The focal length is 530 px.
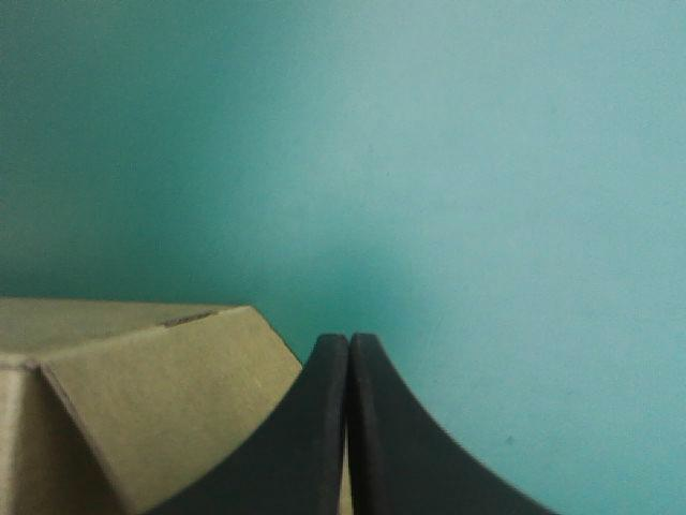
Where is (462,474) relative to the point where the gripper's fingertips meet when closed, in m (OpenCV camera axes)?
(0.014, -0.001, -0.054)

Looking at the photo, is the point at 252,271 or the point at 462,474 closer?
the point at 462,474

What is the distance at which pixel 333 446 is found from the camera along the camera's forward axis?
76 millimetres

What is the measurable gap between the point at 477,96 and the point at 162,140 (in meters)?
0.163

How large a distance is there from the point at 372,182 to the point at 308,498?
0.716 ft

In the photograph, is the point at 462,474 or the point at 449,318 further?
the point at 449,318

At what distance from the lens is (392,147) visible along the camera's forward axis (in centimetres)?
27.2

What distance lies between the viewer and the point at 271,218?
0.272 meters

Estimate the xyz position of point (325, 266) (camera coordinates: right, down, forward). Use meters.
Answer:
(-0.008, 0.017, 0.270)

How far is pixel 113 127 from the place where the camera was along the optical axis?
276 mm

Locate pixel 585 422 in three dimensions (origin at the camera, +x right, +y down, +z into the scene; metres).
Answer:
(0.120, 0.093, 0.263)

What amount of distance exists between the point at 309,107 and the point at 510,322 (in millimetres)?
149

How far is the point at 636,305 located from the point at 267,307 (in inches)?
7.24

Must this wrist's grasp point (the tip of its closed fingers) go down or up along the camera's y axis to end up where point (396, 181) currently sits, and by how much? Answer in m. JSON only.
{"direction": "up", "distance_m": 0.058}

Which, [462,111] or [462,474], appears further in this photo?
[462,111]

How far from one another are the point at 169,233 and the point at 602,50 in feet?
0.783

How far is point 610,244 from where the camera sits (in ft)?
0.875

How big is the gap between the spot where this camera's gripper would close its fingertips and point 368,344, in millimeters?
15

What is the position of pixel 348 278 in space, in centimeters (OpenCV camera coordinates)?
(0.4, 2.3, 27.0)

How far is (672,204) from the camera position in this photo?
26.6 cm

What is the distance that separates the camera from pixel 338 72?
274 millimetres

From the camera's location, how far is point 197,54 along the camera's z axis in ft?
0.905

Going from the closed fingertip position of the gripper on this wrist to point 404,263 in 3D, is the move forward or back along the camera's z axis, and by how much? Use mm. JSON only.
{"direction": "forward", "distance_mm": 147}

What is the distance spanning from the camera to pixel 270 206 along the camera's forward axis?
0.272 metres

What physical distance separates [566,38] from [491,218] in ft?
0.324
